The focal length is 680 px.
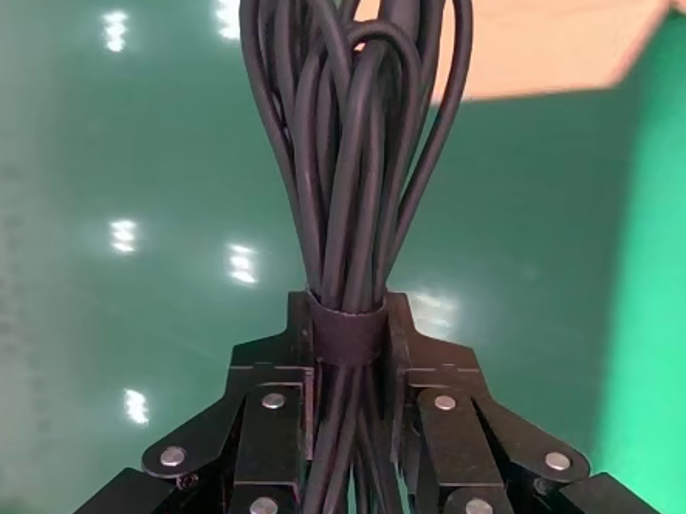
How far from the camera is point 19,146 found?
1078 mm

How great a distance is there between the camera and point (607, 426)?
1.554 feet

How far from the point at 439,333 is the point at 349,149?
17.41 inches

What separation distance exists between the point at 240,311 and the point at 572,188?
399mm

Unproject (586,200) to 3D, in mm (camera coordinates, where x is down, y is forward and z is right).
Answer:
(-37, 463, 162)

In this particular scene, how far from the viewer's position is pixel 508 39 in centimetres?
47.2

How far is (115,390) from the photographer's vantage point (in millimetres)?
995

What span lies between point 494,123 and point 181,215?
41.9cm

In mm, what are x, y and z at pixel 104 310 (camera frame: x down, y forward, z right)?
(79, 973, -352)

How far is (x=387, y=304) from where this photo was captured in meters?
0.155

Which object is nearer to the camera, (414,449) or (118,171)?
(414,449)

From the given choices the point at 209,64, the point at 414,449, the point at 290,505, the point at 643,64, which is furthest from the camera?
the point at 209,64

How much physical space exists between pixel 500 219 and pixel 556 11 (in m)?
0.143

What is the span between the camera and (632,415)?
46.0cm

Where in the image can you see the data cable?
[350,126]

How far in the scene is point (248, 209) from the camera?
70.4 centimetres

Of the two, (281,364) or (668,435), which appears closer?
(281,364)

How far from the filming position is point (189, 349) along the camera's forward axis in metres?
0.831
